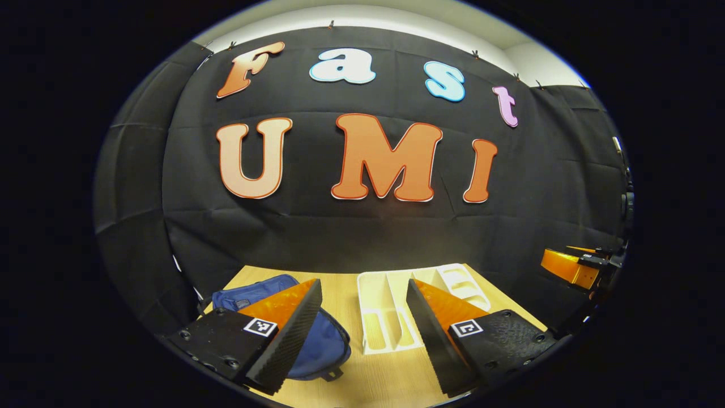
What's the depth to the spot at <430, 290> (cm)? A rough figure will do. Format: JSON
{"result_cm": 12}

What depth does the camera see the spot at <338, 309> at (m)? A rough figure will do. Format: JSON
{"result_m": 0.52}

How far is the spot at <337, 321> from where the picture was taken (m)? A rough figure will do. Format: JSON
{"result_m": 0.46}

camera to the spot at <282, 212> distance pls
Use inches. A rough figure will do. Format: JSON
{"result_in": 24}

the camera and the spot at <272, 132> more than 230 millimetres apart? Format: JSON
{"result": true}

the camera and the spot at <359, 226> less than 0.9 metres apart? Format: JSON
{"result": true}

